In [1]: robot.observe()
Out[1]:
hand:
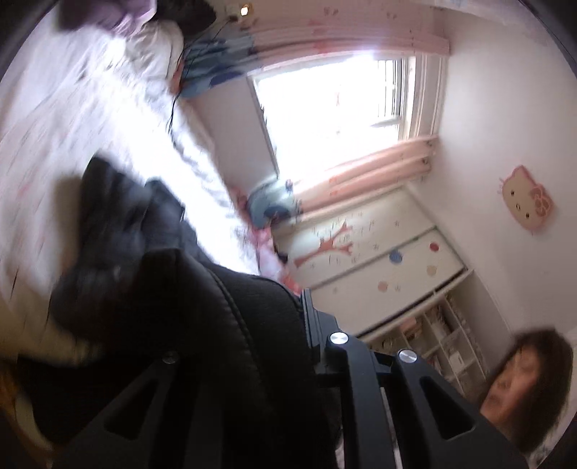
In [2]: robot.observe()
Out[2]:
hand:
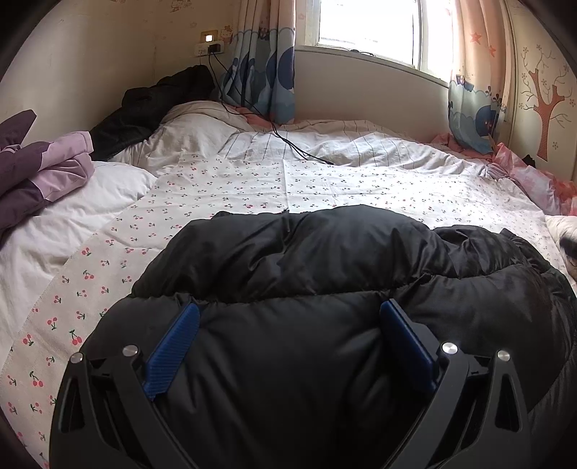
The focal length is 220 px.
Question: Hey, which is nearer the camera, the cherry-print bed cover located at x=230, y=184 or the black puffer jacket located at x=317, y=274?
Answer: The black puffer jacket

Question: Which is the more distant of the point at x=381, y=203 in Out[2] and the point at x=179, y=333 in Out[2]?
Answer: The point at x=381, y=203 in Out[2]

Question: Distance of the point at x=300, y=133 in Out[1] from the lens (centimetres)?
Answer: 158 cm

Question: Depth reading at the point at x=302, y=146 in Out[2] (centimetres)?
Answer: 66 cm

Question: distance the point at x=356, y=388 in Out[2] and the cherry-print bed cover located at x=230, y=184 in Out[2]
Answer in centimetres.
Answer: 45 cm

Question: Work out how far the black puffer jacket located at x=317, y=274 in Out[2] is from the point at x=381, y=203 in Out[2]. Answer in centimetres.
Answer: 34 cm

